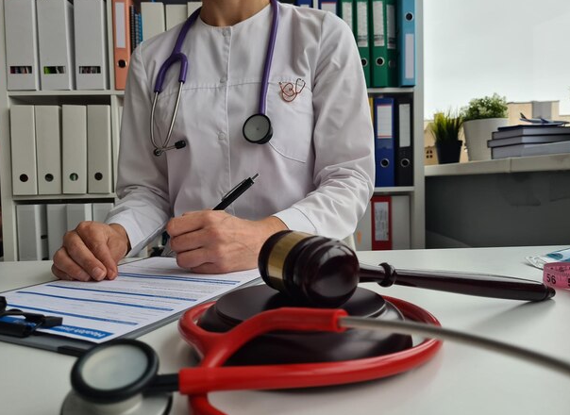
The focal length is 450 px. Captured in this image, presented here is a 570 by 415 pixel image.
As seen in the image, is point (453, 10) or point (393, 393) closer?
point (393, 393)

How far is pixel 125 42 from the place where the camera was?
177 centimetres

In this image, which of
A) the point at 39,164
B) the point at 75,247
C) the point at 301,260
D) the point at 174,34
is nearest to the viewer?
the point at 301,260

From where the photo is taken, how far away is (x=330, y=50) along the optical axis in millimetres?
985

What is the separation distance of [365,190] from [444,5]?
163 cm

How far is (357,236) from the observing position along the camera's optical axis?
6.15 feet

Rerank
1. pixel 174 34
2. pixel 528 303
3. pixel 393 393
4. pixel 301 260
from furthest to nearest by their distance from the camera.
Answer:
pixel 174 34 > pixel 528 303 > pixel 301 260 > pixel 393 393

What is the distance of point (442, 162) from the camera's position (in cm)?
190

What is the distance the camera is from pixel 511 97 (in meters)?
1.95

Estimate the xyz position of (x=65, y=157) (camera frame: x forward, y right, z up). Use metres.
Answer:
(1.75, -0.86, 0.19)

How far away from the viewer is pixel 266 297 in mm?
362

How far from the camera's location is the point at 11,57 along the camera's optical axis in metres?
1.75

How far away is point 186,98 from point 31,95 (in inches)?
45.7

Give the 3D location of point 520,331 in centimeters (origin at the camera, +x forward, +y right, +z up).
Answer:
(38, 20, -10)

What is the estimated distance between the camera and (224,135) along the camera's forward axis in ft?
3.20

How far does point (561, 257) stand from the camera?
2.13ft

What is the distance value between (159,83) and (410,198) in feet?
4.00

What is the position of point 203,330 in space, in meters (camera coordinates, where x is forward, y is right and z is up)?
(0.32, -0.06, -0.09)

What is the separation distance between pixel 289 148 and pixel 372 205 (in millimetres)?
976

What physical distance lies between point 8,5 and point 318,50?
4.65 feet

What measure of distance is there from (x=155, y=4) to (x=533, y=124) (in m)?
1.45

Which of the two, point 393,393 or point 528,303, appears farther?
point 528,303

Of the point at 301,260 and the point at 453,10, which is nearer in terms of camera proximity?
the point at 301,260
